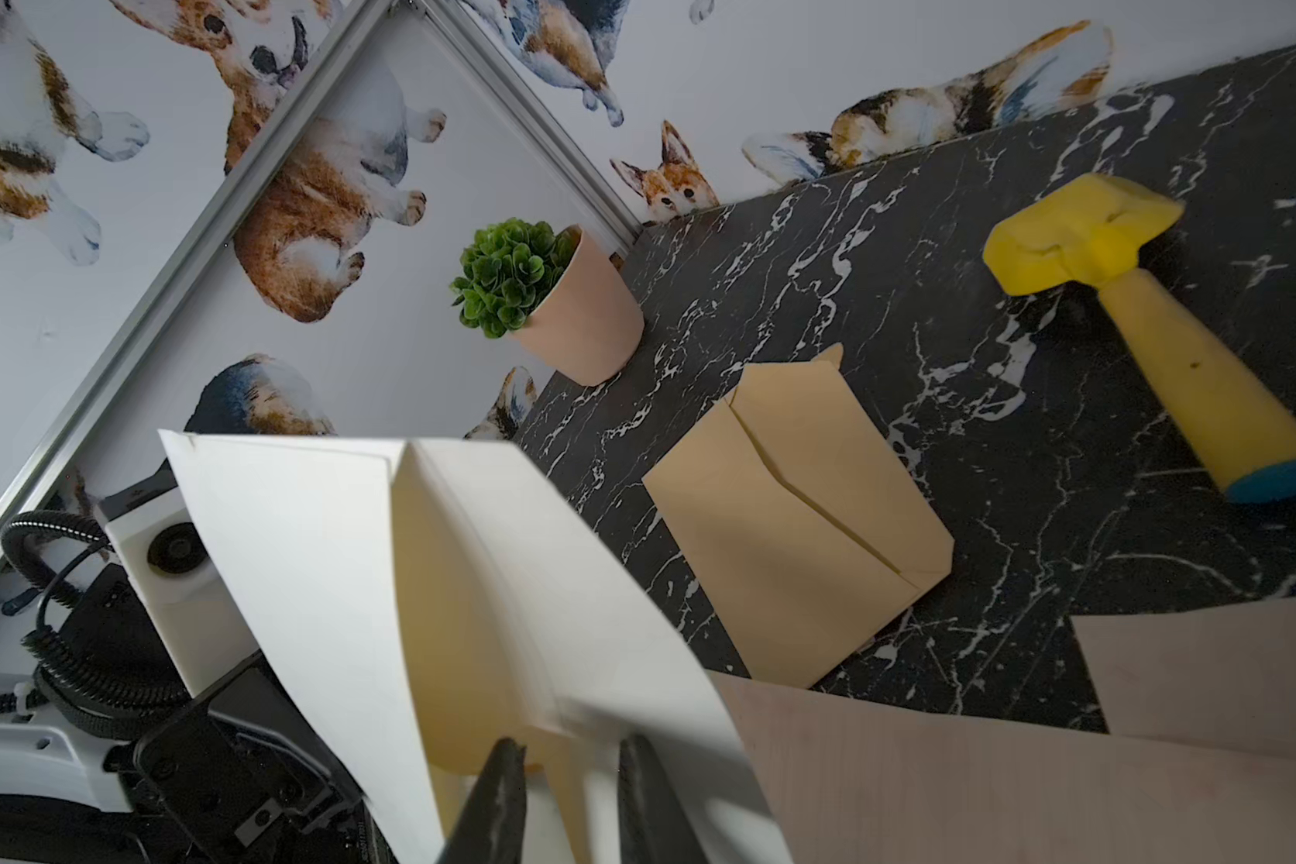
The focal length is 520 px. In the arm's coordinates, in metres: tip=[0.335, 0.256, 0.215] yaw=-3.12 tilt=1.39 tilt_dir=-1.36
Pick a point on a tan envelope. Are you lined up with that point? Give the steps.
Tan envelope: at (814, 541)
Spot straight below the gripper: (591, 768)
Error right in the image ~ 0.007 m
Error up in the image ~ 0.166 m
Image right, in the arm's axes = (cos(yaw), sin(yaw)) = (cos(-3.12), sin(-3.12)) = (-1.000, -0.022)
Image up, in the arm's axes = (-sin(yaw), cos(yaw)) = (0.022, -1.000)
Move = error right * image right + error up * image up = 0.007 * (-1.000, -0.022) + 0.166 * (0.022, -1.000) = (-0.003, -0.166) m
Target = tip + move = (0.335, 0.256) + (-0.003, -0.166) = (0.332, 0.090) m
Distance to move = sqrt((-0.003)**2 + (-0.166)**2) = 0.166 m
Lined up (within 0.02 m)? 0.166 >= 0.02, so no
